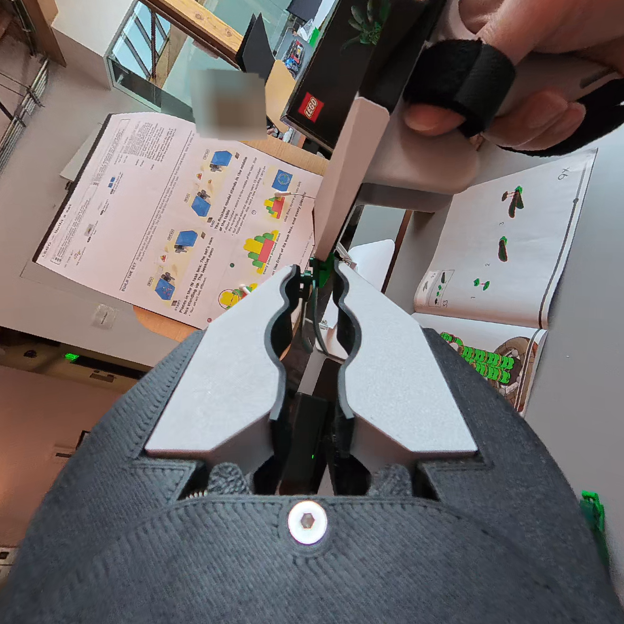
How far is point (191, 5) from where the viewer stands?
8.046 ft

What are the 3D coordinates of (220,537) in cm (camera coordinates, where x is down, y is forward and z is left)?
(3.3, 5.1, 1.4)

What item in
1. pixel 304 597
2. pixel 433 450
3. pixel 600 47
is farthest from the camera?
pixel 600 47

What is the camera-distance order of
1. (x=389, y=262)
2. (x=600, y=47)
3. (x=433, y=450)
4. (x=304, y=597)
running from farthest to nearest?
1. (x=389, y=262)
2. (x=600, y=47)
3. (x=433, y=450)
4. (x=304, y=597)

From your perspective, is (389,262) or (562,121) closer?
(562,121)

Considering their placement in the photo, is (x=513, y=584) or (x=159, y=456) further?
(x=159, y=456)

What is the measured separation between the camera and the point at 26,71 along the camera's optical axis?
3.513 metres

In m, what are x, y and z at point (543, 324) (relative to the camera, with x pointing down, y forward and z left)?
(0.011, 0.301, -0.216)

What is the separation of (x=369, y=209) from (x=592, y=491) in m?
0.572

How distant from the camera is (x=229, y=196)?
48.0cm

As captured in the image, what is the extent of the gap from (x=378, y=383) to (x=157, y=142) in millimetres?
542

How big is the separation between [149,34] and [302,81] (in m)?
4.759

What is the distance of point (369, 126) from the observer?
0.120 meters

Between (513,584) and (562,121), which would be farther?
(562,121)

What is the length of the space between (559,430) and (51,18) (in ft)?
16.240

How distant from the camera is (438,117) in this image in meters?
0.121

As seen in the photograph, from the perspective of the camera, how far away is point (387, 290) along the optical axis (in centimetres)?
53.0

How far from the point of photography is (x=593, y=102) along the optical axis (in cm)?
13.5

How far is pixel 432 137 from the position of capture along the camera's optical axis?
13.0cm

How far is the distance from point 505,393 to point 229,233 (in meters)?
0.400

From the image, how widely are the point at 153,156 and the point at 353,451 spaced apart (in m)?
0.538

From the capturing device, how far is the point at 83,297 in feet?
13.007

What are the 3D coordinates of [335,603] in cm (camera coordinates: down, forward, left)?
(3.8, 4.4, -0.3)
